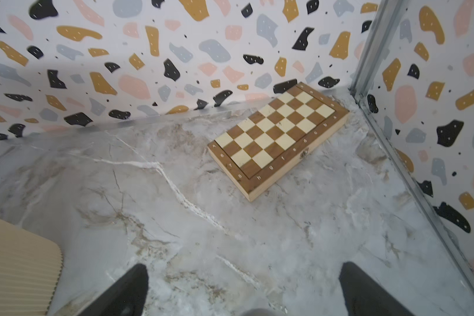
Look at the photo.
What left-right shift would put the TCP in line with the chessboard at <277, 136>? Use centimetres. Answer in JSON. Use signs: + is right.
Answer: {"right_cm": 5.4}
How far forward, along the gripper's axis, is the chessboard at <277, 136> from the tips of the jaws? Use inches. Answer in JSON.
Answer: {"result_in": 10.3}
